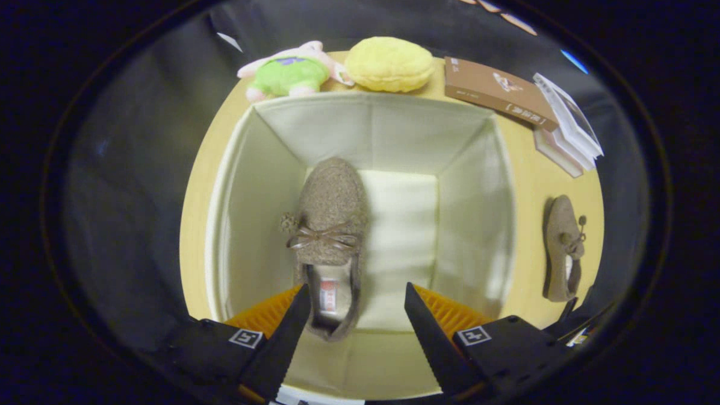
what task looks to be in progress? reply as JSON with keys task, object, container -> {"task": "moving shoes into or out of a bin", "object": "brown fuzzy shoe", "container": "pale fabric bin"}
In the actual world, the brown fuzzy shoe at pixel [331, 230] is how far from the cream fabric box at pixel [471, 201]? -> approximately 0.14 m
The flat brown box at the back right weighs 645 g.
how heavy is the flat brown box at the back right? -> The flat brown box weighs 645 g.
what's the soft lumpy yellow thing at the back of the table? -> A yellow plush toy or cushion
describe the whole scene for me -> A fisheye view looks down past two black and orange gripper jaws at an open pale fabric bin on a light wood table. A brown fuzzy shoe with a bow lies in the bin, and a similar shoe sits on the table to the right. Behind the bin are a pink and green plush, a yellow plush, a brown box and a white item that looks like a book or box.
